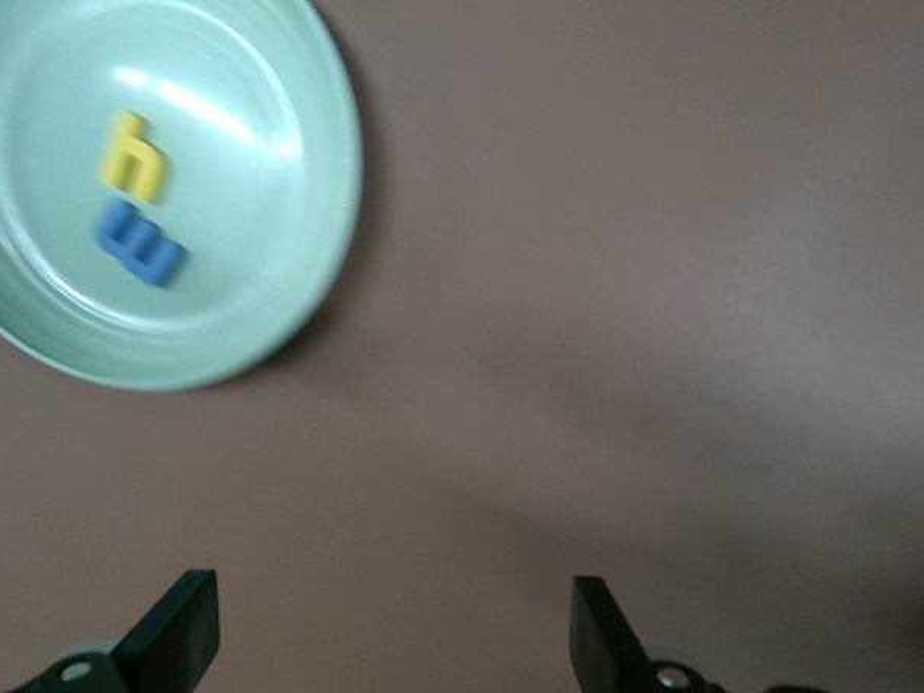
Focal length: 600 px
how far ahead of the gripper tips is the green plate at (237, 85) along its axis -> About 10.9 centimetres
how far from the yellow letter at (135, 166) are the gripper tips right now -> About 22.4 centimetres
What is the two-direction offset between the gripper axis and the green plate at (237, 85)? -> Left by 7.5 centimetres; up by 18.0 centimetres
